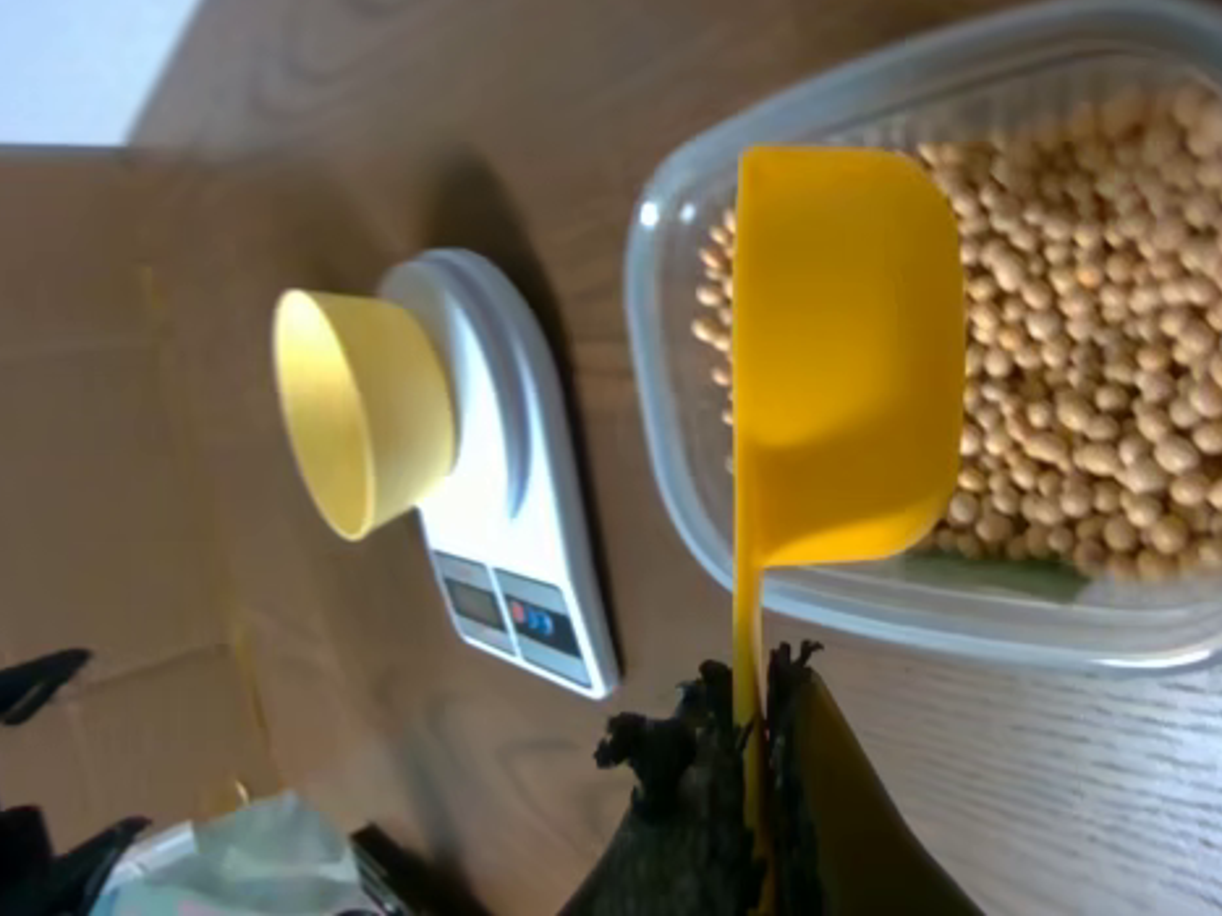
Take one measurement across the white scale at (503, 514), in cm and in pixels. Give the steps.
Physical size ≈ 21.9 cm
Edges: (450, 253), (535, 674)
Apparent size = √((535 − 450)² + (674 − 253)²) = 429 px
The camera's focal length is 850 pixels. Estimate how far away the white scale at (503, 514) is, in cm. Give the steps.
Distance = focal length × physical size ÷ apparent size = 850 × 21.9 ÷ 429 = 43.4 cm
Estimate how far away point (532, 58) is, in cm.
35.9
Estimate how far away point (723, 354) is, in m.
0.23
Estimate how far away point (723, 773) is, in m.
0.08
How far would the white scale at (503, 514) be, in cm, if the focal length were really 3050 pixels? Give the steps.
Distance = focal length × physical size ÷ apparent size = 3050 × 21.9 ÷ 429 = 155.7 cm
